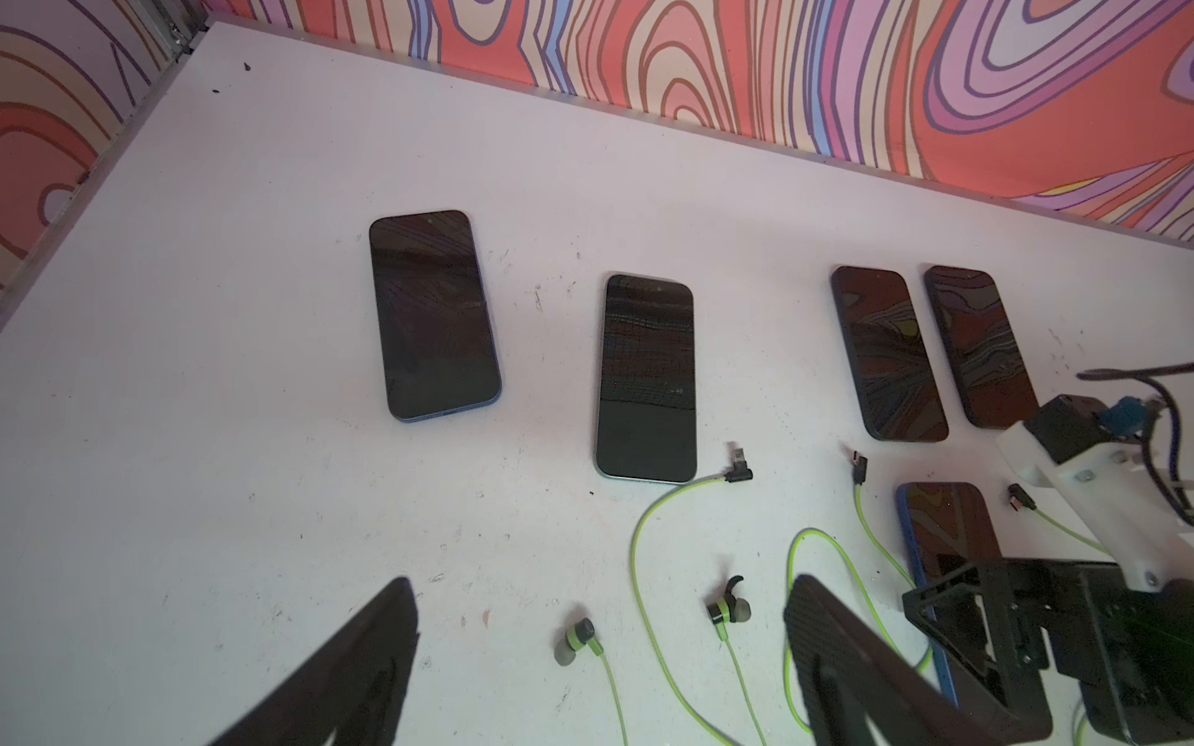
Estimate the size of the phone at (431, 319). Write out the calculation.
True size ≈ 14.7 cm
Edge pixels: (415, 214), (447, 412)
Size in pixels = sqrt((447 - 415)^2 + (412 - 214)^2) = 201 px
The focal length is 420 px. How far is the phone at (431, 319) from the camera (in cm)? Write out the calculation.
Distance = focal length * true size / size in pixels = 420 * 14.7 / 201 = 30.7 cm
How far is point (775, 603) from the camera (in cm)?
26.8
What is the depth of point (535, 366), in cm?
29.8
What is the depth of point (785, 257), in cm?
37.9
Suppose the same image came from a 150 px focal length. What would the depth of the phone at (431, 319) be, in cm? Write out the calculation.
Distance = focal length * true size / size in pixels = 150 * 14.7 / 201 = 11.0 cm
